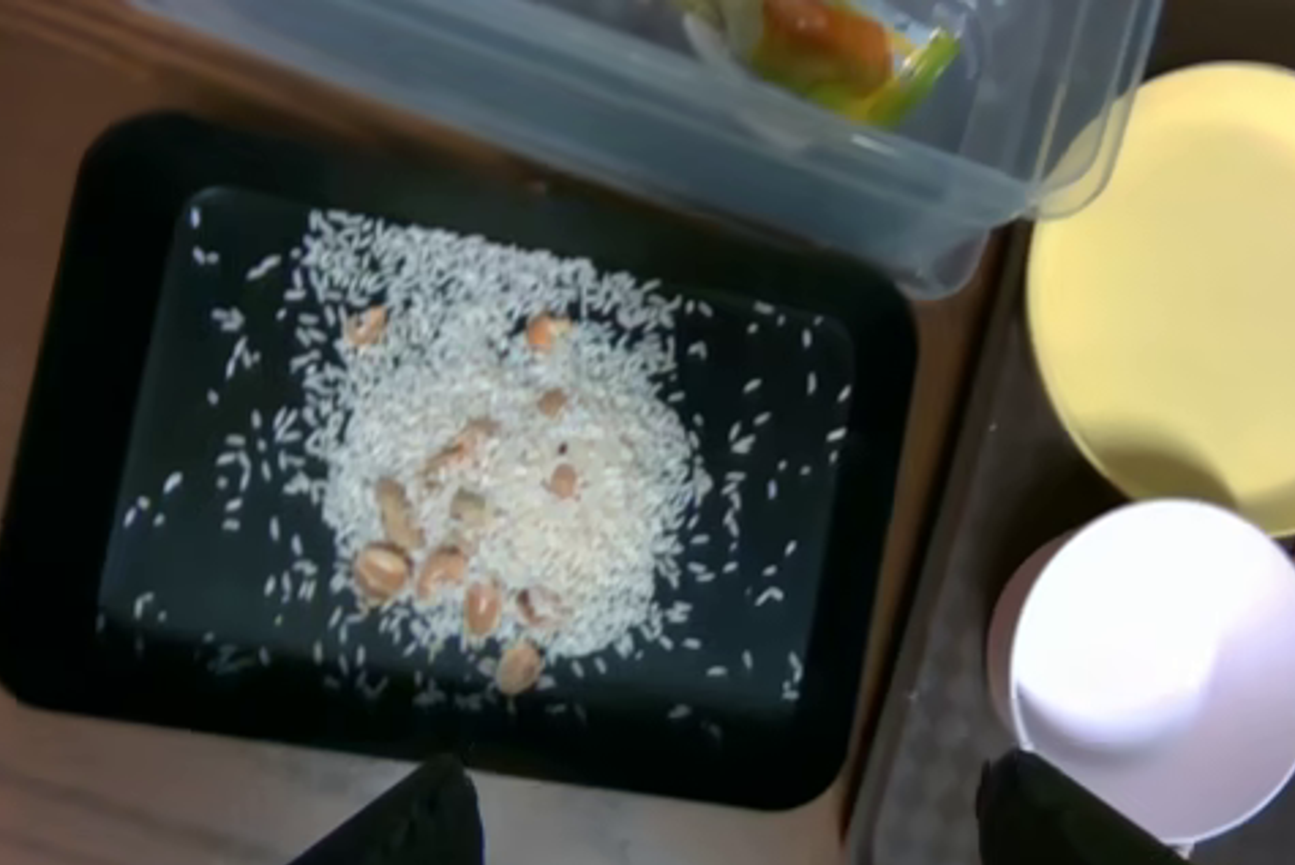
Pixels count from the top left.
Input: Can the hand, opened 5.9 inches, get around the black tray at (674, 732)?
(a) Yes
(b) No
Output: b
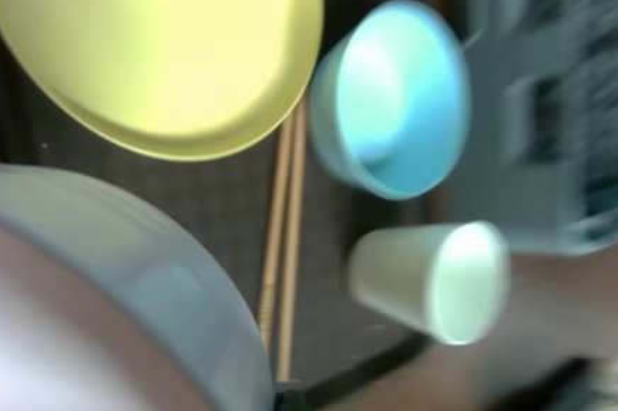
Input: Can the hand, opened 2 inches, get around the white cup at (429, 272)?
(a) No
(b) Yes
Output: a
